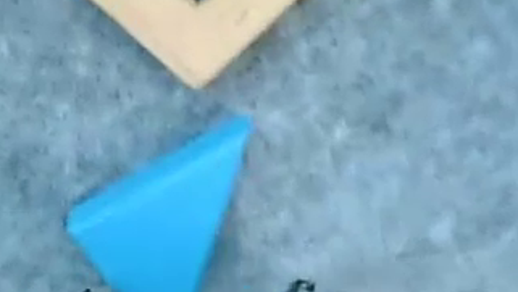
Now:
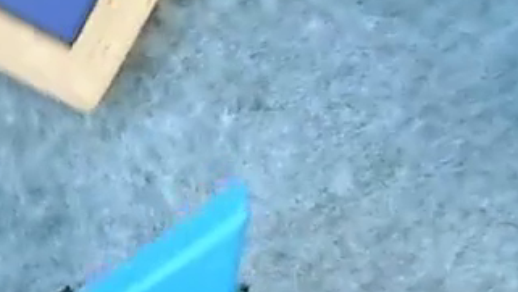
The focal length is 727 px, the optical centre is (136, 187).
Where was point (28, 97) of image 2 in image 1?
[114, 47]
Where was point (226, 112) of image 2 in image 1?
[342, 123]
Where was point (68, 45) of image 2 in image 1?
out of view
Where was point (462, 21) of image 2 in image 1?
out of view
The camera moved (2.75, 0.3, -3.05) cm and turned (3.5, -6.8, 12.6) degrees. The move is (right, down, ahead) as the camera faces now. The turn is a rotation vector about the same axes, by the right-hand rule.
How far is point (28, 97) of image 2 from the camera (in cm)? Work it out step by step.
Same point in image 1: (114, 47)
Lens distortion: small
With the camera's turn undone = (114, 47) rotated by (-3.5, 6.8, -12.6) degrees = (175, 91)
Shift in x = 175 − 28 = 147 px
Pixels from centre = 175 − 136 = 39 px
Depth = (focal length × move right − pixels from centre × move ahead) ÷ shift = (727 × 2.75 − 39 × (-3.05)) ÷ 147 = (1999.25 − (-118.95)) ÷ 147 = 2118.2 ÷ 147 = 14.4 cm
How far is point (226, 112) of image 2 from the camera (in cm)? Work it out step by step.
Same point in image 1: (342, 123)
Lens distortion: small
With the camera's turn undone = (342, 123) rotated by (-3.5, 6.8, -12.6) degrees = (422, 111)
Shift in x = 422 − 226 = 196 px
Pixels from centre = 422 − 136 = 286 px
Depth = (focal length × move right − pixels from centre × move ahead) ÷ shift = (727 × 2.75 − 286 × (-3.05)) ÷ 196 = (1999.25 − (-872.3)) ÷ 196 = 2871.55 ÷ 196 = 14.7 cm
